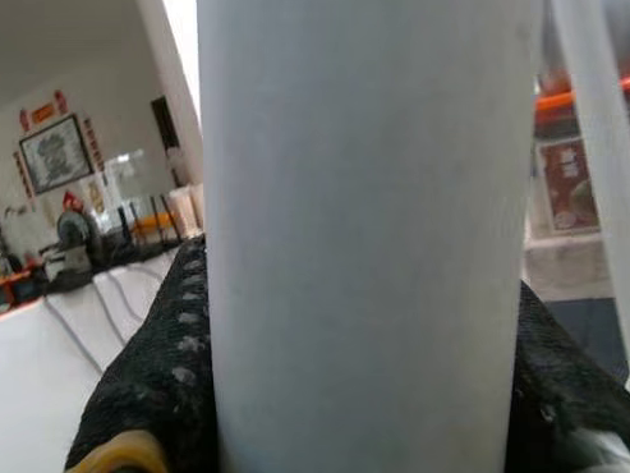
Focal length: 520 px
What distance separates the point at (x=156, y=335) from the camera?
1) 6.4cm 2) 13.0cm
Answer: 1)
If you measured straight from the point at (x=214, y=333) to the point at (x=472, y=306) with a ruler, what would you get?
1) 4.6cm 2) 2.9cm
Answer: 2)
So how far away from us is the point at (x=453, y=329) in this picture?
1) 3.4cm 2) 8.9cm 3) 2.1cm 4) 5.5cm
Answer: 4)
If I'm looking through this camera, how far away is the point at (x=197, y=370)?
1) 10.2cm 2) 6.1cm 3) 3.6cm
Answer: 2)
